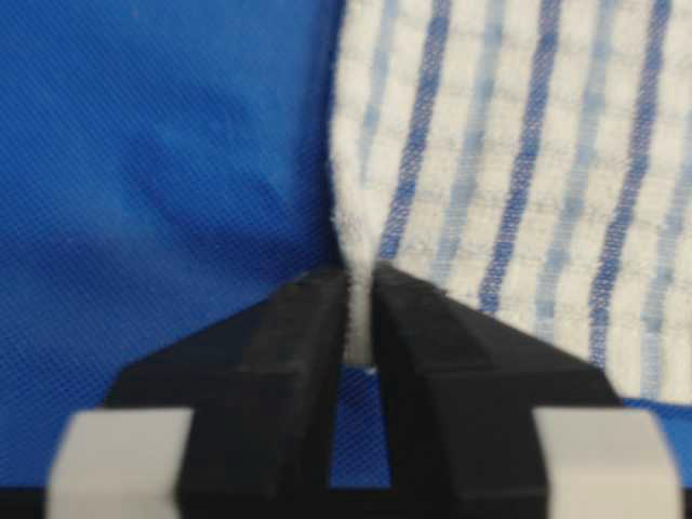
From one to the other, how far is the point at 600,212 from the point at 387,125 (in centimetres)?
5.8

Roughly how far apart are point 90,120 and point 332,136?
5.8 cm

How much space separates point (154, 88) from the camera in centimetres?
15.8

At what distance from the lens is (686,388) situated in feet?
0.581

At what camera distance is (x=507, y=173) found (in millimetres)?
169

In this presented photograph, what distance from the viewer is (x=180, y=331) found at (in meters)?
0.163

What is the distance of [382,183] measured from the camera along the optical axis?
17.7cm

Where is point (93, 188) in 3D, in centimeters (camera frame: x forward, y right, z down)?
(16.0, -5.6, -1.5)

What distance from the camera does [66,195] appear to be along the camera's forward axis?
15.9 centimetres

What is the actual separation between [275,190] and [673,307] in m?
0.106

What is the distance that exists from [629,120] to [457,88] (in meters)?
0.044

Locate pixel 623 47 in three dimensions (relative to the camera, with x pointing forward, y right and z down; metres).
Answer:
(0.172, 0.073, -0.052)

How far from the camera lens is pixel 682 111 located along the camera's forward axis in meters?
0.174

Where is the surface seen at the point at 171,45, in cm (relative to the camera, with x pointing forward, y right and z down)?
(15.6, -3.7, -4.8)

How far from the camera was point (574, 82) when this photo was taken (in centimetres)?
17.1

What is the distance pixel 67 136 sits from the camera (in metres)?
0.159

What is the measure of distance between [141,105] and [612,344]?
0.432 feet

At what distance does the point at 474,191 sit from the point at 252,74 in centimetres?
6.4
